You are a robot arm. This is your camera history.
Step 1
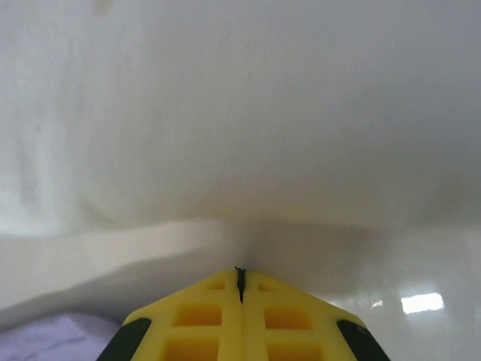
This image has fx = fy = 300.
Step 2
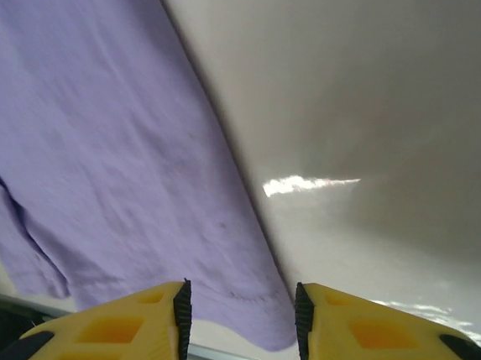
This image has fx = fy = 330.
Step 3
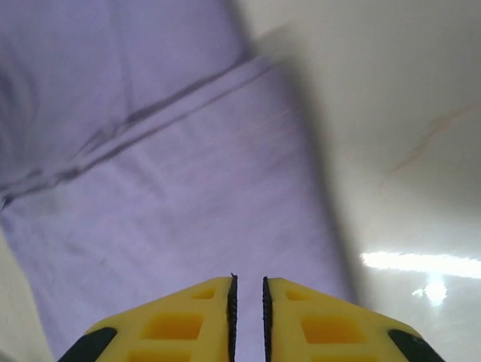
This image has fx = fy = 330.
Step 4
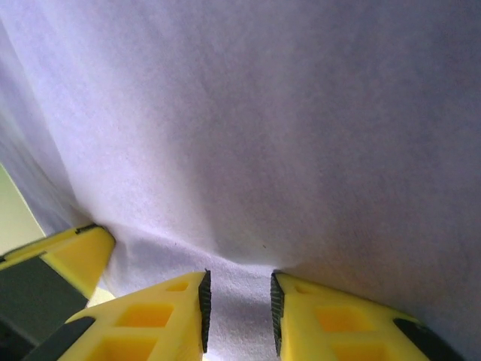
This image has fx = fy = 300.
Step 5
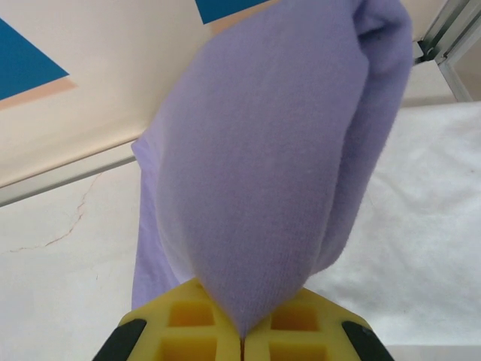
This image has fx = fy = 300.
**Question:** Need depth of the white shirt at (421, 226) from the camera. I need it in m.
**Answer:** 0.287

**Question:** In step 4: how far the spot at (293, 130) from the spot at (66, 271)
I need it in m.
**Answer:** 0.153

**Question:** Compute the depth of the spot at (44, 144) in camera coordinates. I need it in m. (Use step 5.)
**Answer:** 0.336

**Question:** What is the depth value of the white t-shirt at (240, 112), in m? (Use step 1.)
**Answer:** 0.079

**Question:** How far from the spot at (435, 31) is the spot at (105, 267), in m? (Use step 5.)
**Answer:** 0.475

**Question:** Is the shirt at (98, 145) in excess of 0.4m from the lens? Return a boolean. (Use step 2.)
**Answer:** false

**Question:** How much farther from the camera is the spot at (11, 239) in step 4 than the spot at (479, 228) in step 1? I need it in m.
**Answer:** 0.471

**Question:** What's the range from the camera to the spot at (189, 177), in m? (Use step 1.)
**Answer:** 0.087

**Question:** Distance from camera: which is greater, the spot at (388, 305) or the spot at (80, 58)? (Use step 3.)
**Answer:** spot at (80, 58)

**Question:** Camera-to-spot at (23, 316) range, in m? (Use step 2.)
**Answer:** 0.426

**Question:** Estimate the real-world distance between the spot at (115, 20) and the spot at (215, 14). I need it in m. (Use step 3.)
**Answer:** 0.066

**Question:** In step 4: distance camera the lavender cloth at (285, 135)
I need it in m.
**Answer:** 0.073

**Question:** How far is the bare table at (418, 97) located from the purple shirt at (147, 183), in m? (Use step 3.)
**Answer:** 0.144

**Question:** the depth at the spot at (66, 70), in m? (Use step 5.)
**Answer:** 0.245

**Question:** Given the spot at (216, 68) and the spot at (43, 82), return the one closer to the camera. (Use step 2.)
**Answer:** spot at (216, 68)

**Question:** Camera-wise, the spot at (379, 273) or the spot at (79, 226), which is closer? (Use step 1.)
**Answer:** spot at (379, 273)

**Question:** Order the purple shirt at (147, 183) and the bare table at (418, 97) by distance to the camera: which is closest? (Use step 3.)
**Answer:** bare table

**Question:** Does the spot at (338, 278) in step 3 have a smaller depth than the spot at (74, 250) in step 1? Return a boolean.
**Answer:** false

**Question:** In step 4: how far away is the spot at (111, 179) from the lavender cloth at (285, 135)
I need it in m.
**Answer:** 0.116

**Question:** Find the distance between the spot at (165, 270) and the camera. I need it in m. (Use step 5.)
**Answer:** 0.321

